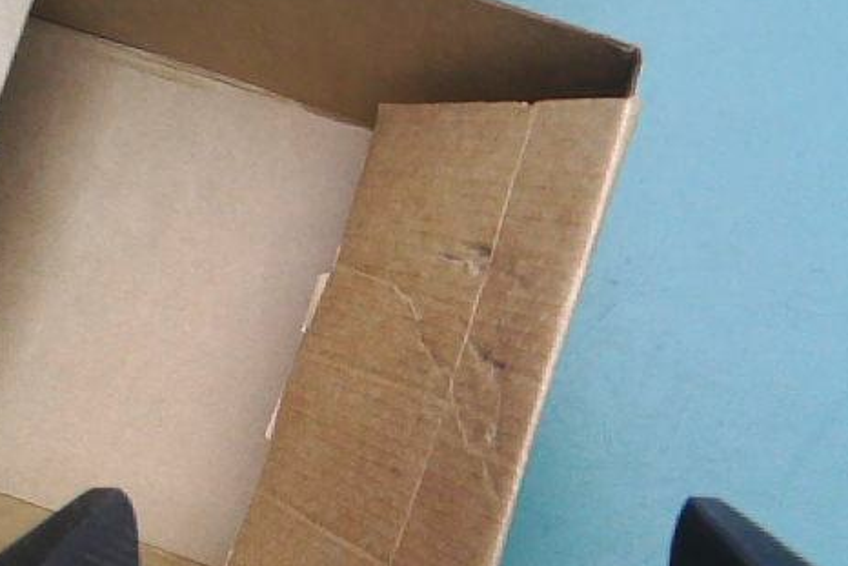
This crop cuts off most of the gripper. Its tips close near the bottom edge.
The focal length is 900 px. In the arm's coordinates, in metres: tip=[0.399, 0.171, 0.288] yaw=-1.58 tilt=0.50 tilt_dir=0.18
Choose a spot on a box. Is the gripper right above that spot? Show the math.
Box: at (195, 135)
Spot straight below the gripper: (451, 484)
Offset right in the image ≈ -0.097 m
Offset up in the image ≈ 0.127 m
Image right, in the arm's axes = (cos(yaw), sin(yaw)) = (cos(-1.58), sin(-1.58)) = (-0.009, -1.000)
Image up, in the arm's axes = (-sin(yaw), cos(yaw)) = (1.000, -0.009)
Move = offset right × image right + offset up × image up = -0.097 × (-0.009, -1.000) + 0.127 × (1.000, -0.009) = (0.128, 0.096) m
Target = tip + move = (0.399, 0.171) + (0.128, 0.096) = (0.527, 0.267) m
Distance to move = √(0.128² + 0.096²) = 0.160 m
Lined up (within 0.02 m)? 0.160 ≥ 0.02, so no
